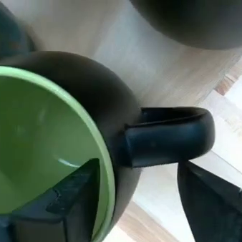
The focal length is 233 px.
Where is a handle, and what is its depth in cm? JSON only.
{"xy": [169, 134], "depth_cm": 8.2}
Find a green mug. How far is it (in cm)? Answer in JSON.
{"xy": [16, 143], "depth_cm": 14.7}
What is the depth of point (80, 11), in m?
0.17
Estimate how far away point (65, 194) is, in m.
0.07
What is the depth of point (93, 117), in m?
0.08
